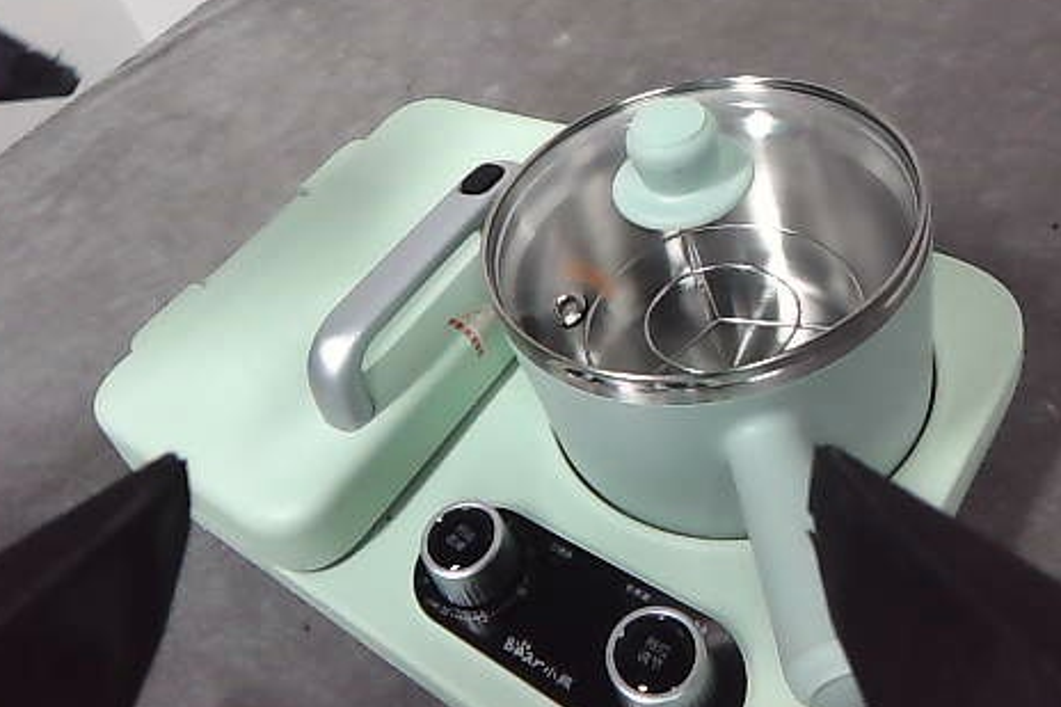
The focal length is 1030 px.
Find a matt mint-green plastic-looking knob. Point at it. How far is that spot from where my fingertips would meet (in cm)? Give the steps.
Where the fingertips would meet: pixel (506, 484), depth ≈ 12.3 cm
Matt mint-green plastic-looking knob: pixel (687, 172), depth ≈ 33.6 cm
Forward = object depth − fingertip depth = 33.6 − 12.3 = 21.3 cm
Right of the fingertips ≈ 6.1 cm
Down from the fingertips ≈ -5.1 cm
Total distance = √(forward² + right² + down²) = √(21.3² + 6.1² + (-5.1)²) = 22.7 cm
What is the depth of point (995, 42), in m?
0.619
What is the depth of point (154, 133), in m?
0.849
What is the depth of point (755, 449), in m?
0.320
